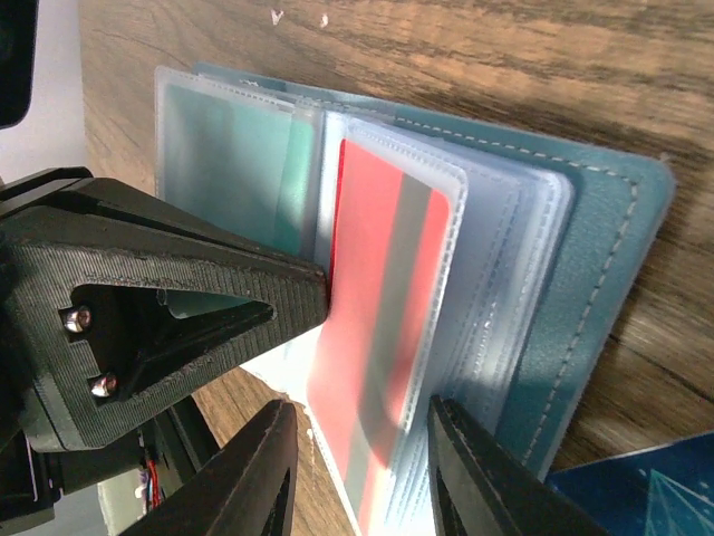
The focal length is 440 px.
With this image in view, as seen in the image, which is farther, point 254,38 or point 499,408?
point 254,38

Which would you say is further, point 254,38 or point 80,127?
point 80,127

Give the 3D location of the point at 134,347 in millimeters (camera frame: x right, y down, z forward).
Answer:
(-66, 24, 130)

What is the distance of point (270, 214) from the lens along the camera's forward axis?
13.1cm

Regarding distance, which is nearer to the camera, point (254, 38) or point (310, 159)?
point (310, 159)

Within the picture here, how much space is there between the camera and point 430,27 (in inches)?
3.78

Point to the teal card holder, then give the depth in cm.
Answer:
(602, 279), 7.2 cm

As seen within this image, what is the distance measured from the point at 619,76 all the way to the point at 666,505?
7.0 cm

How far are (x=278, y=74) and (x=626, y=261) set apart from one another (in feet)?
0.399

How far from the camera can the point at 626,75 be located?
68 millimetres

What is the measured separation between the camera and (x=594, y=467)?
8.0 centimetres

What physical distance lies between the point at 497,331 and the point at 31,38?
5.29 inches

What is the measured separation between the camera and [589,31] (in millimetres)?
71

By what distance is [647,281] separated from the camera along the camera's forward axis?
7.0 cm

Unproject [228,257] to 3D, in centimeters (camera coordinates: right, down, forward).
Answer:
(-3.4, -0.3, 11.5)

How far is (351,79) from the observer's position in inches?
4.65

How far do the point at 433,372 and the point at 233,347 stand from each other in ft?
0.200

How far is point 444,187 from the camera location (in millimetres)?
79
